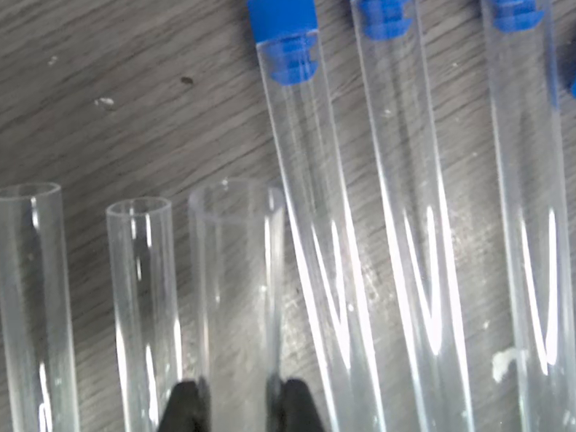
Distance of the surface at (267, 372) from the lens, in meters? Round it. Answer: Approximately 0.09 m.
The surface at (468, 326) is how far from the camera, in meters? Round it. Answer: Approximately 0.15 m.
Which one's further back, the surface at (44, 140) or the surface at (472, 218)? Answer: The surface at (472, 218).
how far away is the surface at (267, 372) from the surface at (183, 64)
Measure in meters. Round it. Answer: Approximately 0.07 m.
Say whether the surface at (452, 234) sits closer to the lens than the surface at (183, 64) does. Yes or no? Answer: No.
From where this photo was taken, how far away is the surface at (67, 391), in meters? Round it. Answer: Approximately 0.13 m.
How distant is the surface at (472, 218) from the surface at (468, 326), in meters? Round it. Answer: Approximately 0.03 m.
